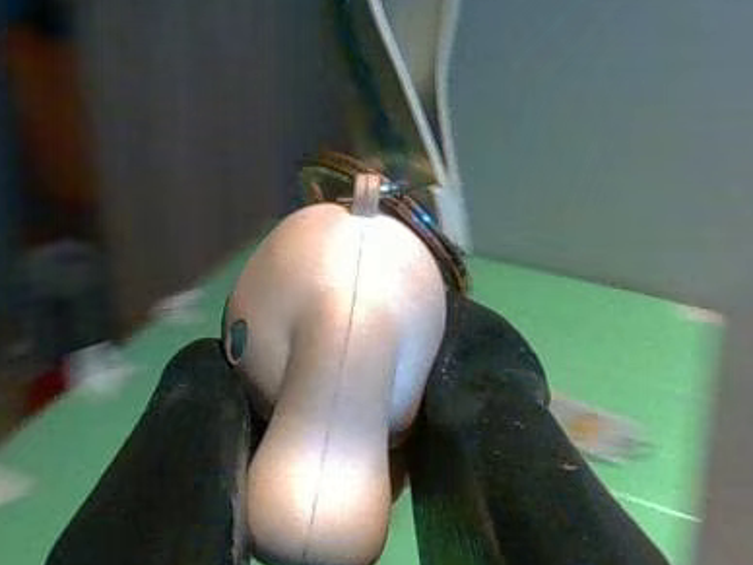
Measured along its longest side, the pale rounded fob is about 36 mm.
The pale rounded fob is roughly 18 mm across.
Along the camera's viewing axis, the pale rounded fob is 76 mm out.
